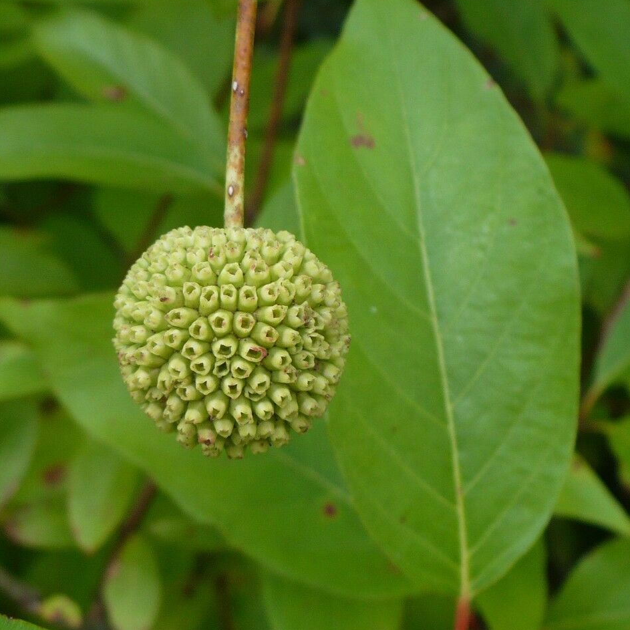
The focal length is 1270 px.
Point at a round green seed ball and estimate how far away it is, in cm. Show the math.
Pixel: (230, 336)
Endpoints: (123, 282), (335, 389)
Size in the image = sqrt((335 - 123)^2 + (389 - 282)^2) = 237 px
True size ≈ 2.5 cm
Distance from the camera = focal length * true size / size in the image = 1270 * 2.5 / 237 = 13.4 cm
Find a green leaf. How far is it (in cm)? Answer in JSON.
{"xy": [443, 292], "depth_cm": 15.2}
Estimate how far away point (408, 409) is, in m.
0.152
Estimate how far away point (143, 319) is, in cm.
13.8
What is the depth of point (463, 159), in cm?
15.2
